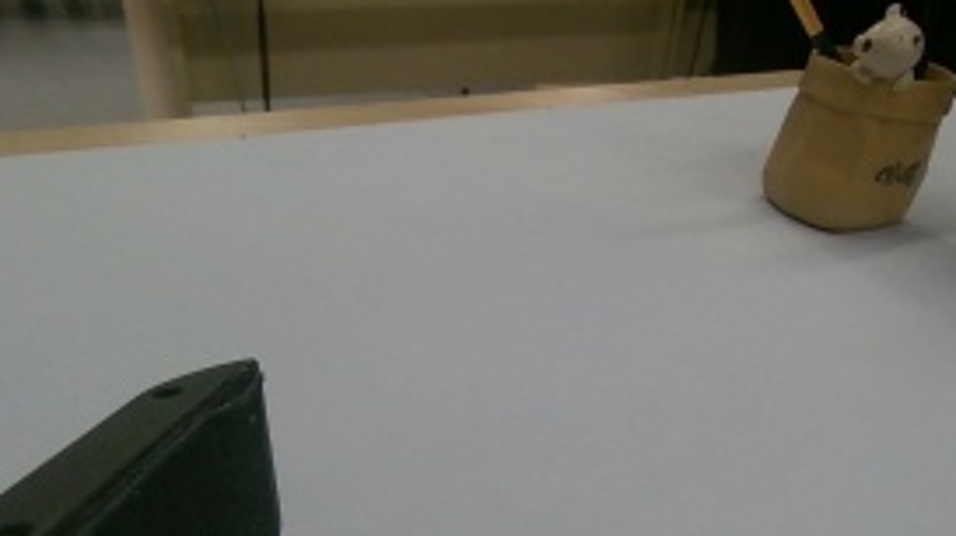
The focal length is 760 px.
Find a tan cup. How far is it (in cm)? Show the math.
Pixel: (856, 138)
Opposite edges: (823, 229), (878, 81)
Size in the image = √((878 − 823)² + (229 − 81)²) = 158 px
Actual size ≈ 7.3 cm
Depth = focal length × actual size ÷ size in the image = 760 × 7.3 ÷ 158 = 35.1 cm
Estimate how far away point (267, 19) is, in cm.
144.9
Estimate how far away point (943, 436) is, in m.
0.26
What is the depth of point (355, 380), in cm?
24.8
